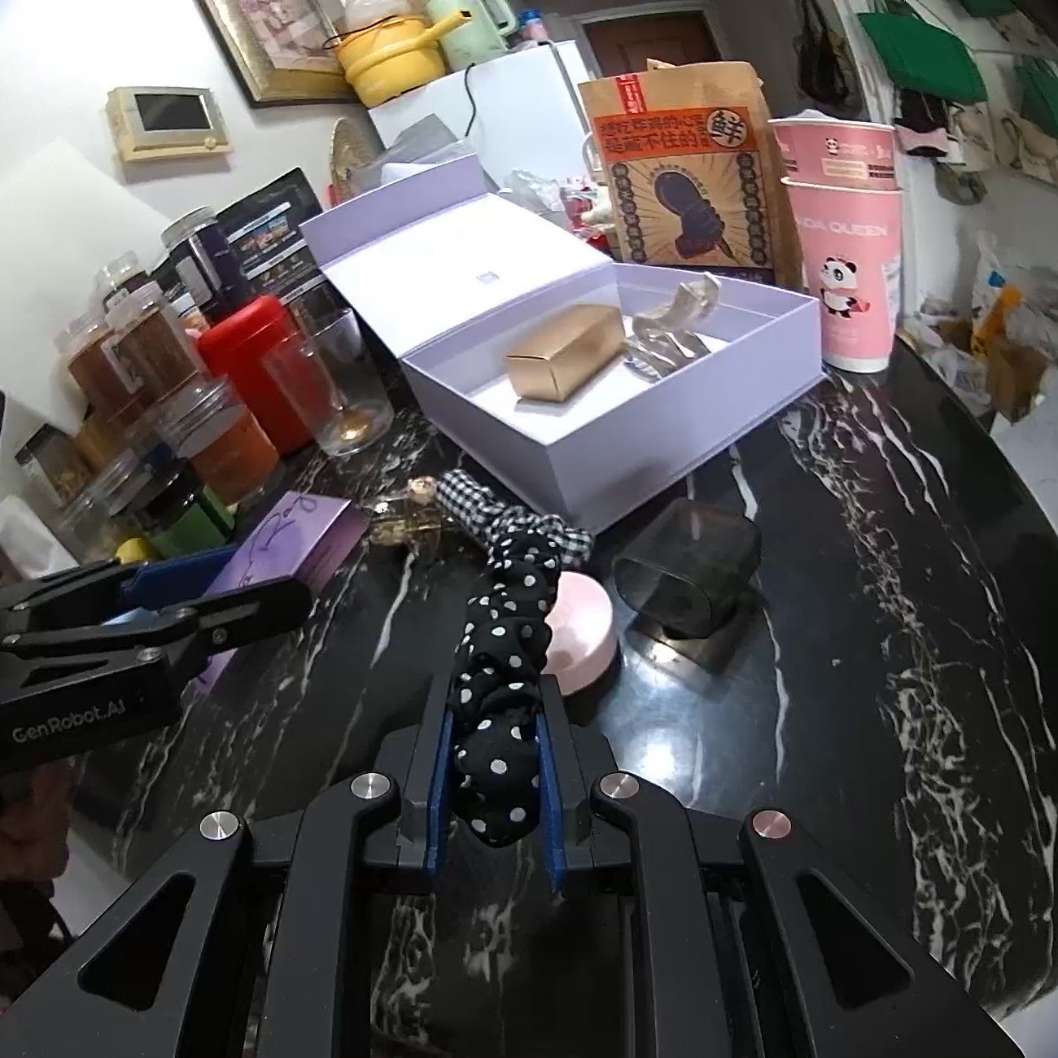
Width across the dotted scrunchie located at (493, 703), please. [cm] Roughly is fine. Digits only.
2
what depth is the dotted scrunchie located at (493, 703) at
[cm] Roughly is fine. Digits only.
11
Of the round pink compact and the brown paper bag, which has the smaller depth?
round pink compact
